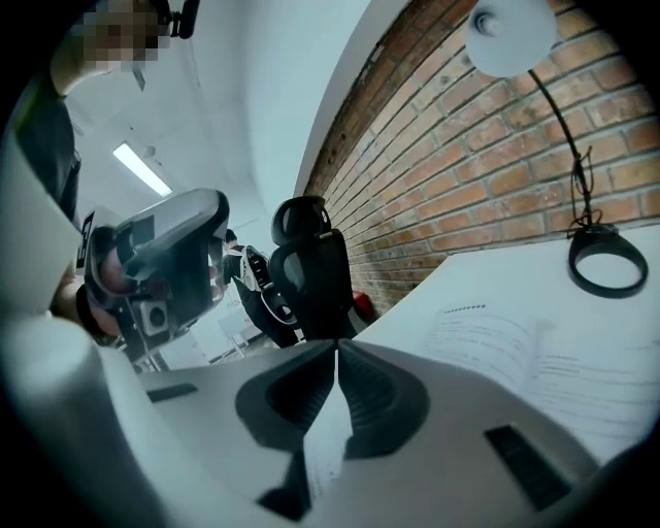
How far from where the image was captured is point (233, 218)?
9.647 ft

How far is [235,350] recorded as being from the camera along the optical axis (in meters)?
2.767

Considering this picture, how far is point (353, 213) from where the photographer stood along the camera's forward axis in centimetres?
84.1

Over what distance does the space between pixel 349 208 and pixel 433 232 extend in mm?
497

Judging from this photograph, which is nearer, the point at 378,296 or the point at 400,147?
the point at 400,147

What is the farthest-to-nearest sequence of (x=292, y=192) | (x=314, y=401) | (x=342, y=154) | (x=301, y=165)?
1. (x=292, y=192)
2. (x=301, y=165)
3. (x=342, y=154)
4. (x=314, y=401)

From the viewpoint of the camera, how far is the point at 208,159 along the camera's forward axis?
2035 mm

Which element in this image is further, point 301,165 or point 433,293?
point 301,165

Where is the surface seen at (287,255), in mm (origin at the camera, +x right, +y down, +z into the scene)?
(-156, -22, 510)

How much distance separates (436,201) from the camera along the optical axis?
1.361ft

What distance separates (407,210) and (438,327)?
17.47 inches

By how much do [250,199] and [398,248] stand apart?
11.365ft

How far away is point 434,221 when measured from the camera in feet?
1.485

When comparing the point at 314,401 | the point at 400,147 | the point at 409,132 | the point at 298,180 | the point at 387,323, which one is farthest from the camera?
the point at 298,180

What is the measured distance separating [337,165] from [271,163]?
0.912m

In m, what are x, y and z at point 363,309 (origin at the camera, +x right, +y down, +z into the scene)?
(0.232, 0.372, 1.156)

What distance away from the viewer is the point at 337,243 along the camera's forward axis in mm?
733

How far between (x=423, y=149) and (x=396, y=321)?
0.484 metres

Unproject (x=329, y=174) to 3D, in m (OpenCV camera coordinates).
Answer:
(-0.024, -0.519, 0.853)

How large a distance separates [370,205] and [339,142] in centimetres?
35.0

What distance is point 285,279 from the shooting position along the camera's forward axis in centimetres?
50.5

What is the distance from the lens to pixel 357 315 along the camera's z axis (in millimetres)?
777

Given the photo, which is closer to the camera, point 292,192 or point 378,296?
point 378,296
